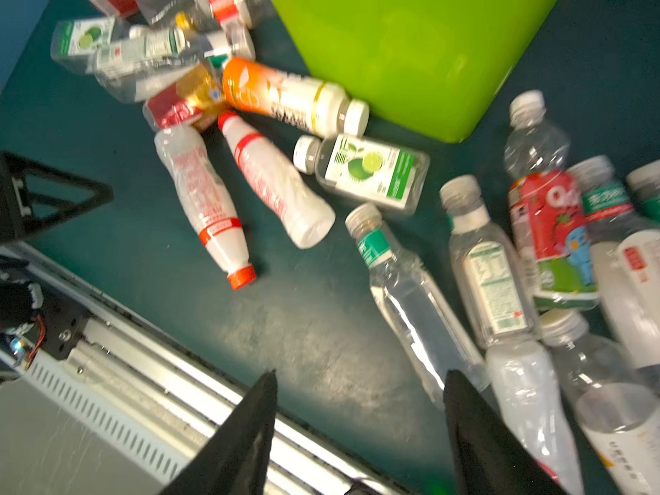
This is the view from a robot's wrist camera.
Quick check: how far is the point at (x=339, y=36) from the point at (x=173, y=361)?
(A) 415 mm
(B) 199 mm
A
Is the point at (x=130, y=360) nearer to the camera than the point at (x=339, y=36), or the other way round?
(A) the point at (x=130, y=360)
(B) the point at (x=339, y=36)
B
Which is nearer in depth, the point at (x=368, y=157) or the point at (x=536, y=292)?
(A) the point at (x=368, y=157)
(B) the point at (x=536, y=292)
B
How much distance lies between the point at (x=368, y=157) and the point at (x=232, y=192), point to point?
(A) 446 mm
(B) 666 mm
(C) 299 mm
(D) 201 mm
D
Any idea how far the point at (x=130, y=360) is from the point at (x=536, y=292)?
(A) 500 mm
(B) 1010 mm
A
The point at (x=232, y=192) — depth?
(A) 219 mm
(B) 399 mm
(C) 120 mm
B
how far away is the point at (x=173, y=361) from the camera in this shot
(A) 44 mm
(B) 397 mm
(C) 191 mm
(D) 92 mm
B
